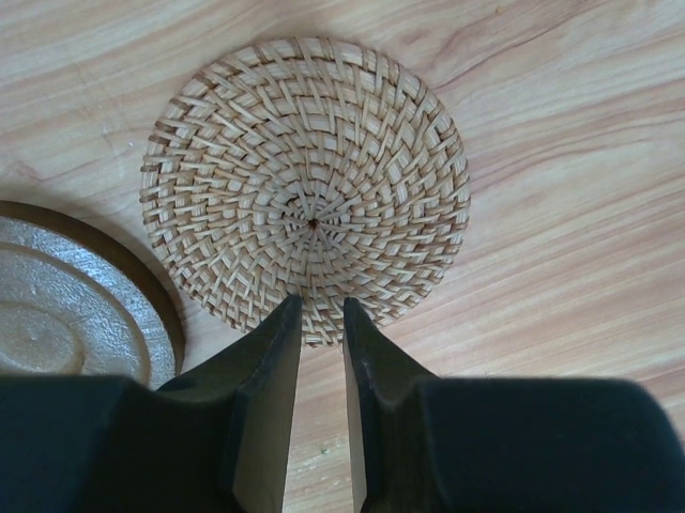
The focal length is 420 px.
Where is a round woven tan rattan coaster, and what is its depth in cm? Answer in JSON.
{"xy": [303, 170], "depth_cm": 13.1}
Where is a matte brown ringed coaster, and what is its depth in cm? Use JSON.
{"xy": [84, 310], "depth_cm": 14.5}
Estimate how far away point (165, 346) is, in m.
0.15
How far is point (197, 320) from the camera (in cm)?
15.9
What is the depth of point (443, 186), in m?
0.13
